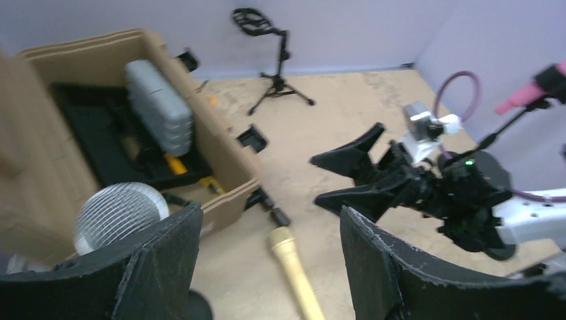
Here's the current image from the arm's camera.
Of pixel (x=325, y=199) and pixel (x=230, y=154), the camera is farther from pixel (x=230, y=154).
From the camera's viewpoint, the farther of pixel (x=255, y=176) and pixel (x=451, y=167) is pixel (x=255, y=176).
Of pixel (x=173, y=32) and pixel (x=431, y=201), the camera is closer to pixel (x=431, y=201).
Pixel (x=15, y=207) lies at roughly 12 inches from the camera.
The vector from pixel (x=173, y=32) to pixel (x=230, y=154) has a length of 16 inches.
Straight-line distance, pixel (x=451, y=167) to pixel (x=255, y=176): 11 inches.
